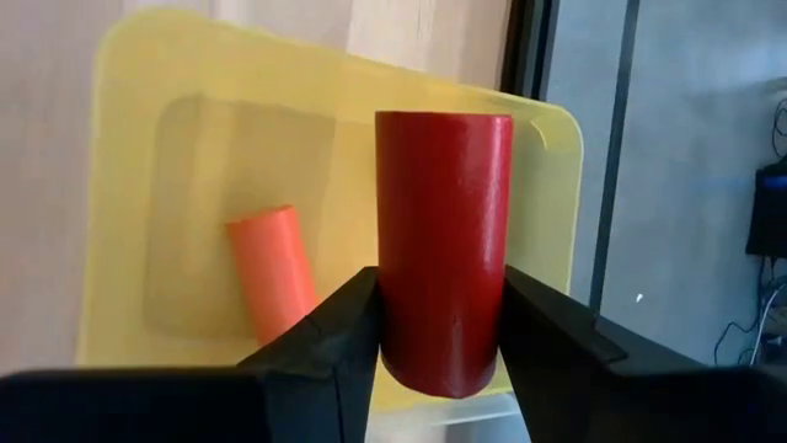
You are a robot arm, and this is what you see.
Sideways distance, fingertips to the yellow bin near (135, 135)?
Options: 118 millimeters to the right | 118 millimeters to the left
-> 118 millimeters to the left
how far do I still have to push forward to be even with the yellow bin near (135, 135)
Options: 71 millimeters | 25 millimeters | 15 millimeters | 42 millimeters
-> 71 millimeters
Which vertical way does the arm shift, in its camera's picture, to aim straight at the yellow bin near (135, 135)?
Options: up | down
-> up
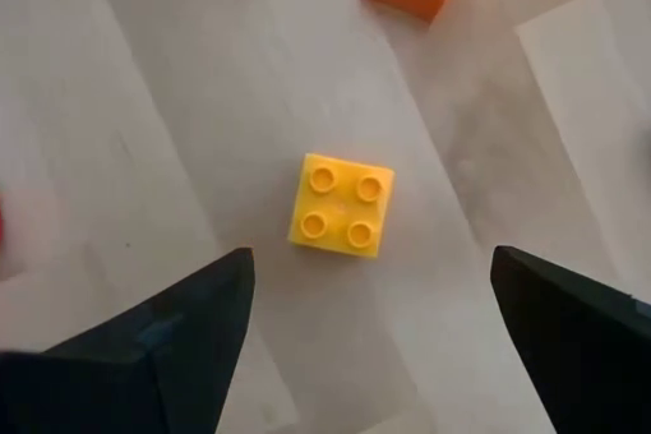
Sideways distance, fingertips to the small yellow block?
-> 8 millimeters to the left
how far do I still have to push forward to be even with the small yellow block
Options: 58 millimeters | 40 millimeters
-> 40 millimeters
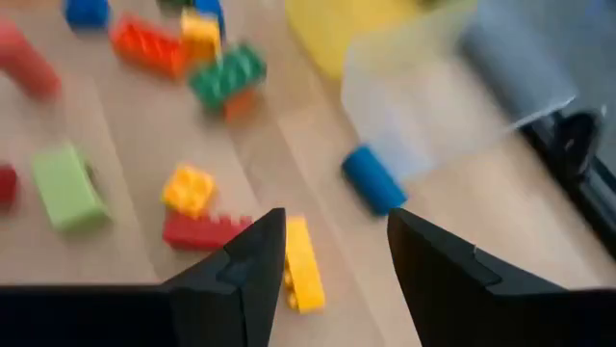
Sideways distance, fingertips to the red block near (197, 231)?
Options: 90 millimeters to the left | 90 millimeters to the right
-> 90 millimeters to the left
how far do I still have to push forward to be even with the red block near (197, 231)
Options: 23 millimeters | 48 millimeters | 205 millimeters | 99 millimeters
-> 99 millimeters
